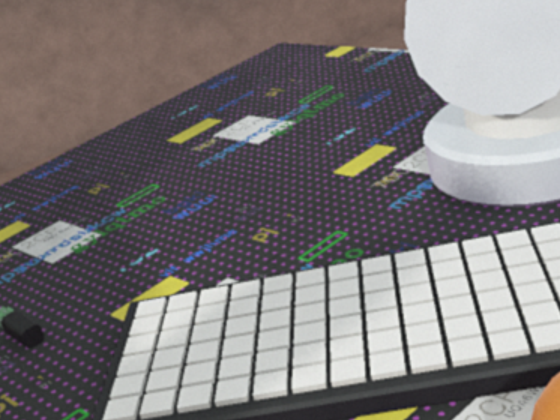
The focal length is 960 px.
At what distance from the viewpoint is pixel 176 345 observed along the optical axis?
511 millimetres

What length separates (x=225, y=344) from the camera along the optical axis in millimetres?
499

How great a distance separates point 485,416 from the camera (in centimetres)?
42.7

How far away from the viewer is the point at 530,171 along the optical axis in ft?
1.893

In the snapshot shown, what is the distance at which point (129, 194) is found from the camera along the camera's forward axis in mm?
763

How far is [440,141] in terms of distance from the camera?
0.623 m

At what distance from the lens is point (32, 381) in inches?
21.40
